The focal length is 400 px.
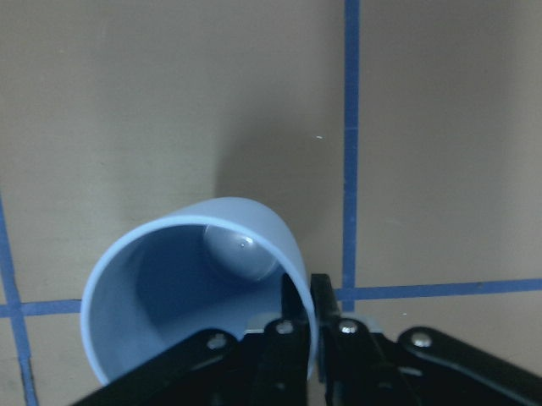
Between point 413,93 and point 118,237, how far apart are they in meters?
0.225

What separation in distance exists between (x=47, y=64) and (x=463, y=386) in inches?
10.93

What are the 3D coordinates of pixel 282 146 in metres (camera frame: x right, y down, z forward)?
(0.003, -0.037, 0.269)

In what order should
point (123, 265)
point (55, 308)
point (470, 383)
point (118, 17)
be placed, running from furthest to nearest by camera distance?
point (55, 308) → point (118, 17) → point (123, 265) → point (470, 383)

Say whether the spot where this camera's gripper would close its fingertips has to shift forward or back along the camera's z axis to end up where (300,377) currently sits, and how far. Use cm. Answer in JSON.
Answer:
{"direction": "back", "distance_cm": 6.8}

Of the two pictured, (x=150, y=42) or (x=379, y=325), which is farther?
(x=379, y=325)

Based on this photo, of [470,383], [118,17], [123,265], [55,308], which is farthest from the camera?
[55,308]

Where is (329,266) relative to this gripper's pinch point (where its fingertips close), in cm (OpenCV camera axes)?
(2.6, 0.9, 13.0)

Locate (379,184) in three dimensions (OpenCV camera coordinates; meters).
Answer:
(0.072, -0.012, 0.279)

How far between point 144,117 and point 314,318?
0.188 meters

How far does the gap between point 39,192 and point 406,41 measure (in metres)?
0.264

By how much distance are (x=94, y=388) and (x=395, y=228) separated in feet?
0.833

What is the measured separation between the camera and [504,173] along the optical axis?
28.4 cm

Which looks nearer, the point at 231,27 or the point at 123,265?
the point at 123,265

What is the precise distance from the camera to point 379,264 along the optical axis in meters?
0.291

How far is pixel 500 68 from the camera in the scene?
26.9 cm

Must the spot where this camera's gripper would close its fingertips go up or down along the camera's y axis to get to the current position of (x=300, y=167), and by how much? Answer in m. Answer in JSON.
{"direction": "up", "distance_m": 0.063}

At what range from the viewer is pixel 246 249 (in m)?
0.244

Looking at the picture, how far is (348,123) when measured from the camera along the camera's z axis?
26.9cm

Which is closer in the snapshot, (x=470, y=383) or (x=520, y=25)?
(x=470, y=383)

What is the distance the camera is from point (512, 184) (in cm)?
28.6

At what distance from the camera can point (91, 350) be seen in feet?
0.437

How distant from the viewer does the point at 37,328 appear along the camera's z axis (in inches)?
11.17

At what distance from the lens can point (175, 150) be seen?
0.869ft

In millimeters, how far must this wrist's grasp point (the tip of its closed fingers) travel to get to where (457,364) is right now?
72

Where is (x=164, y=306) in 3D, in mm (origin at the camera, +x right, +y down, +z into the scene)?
(-53, 49, 186)

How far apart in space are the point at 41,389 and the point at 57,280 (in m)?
0.089
